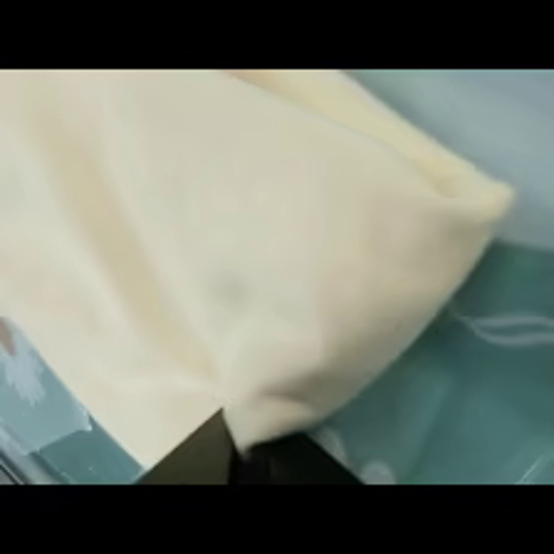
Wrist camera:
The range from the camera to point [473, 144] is 12 cm.
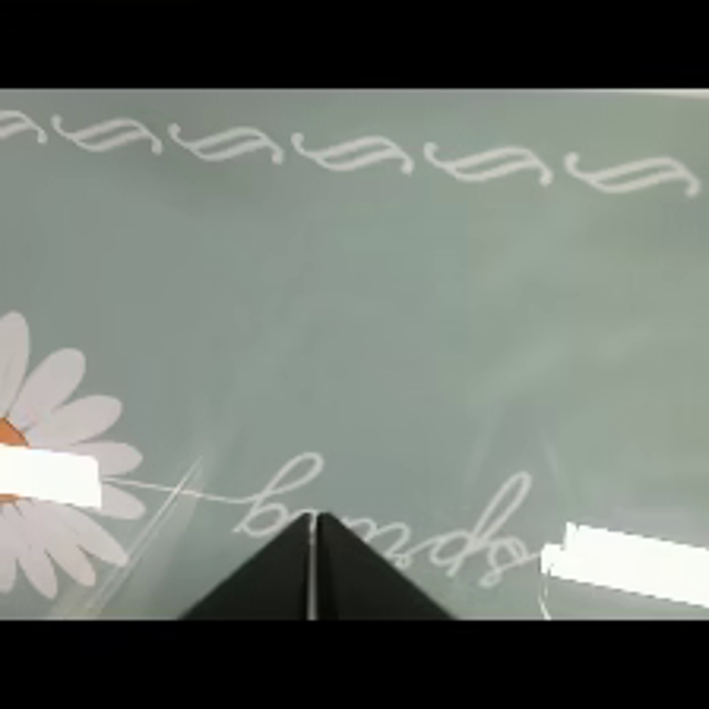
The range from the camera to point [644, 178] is 20 cm.
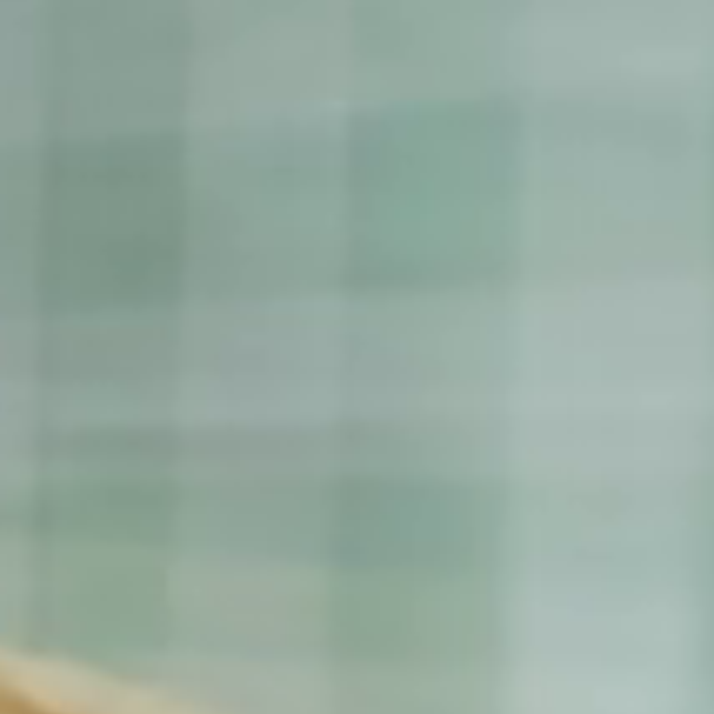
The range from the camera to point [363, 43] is 37 cm.
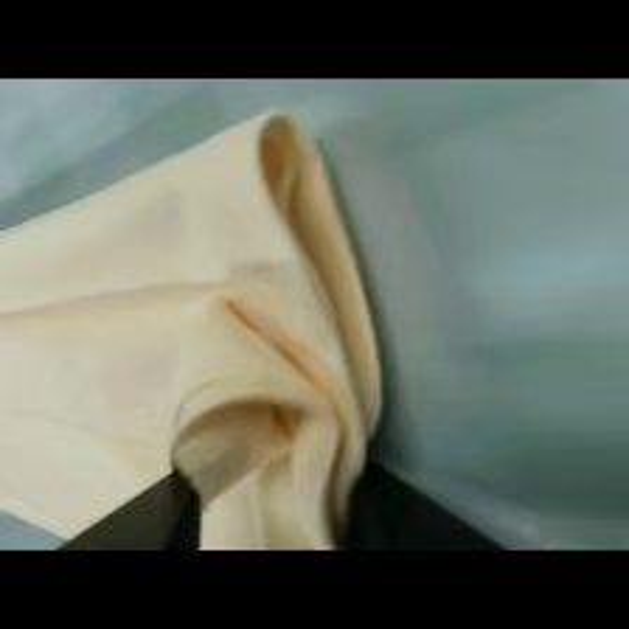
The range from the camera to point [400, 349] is 16 cm.
